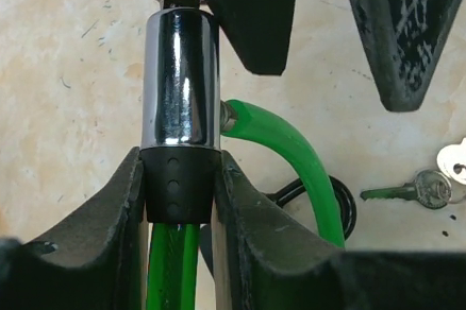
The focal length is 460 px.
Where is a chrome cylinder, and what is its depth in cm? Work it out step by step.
Position in the image: (180, 124)
Opposite edges: (180, 145), (182, 7)
Apparent span = sqrt((182 - 180)^2 + (145 - 7)^2) = 138 px
True span ≈ 3.8 cm
Distance from the camera = focal length * true span / apparent span = 460 * 3.8 / 138 = 12.7 cm
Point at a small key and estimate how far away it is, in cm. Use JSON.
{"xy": [428, 190], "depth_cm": 22.8}
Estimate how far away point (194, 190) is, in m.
0.115
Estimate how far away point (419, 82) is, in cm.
9.9
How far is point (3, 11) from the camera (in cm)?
51.4
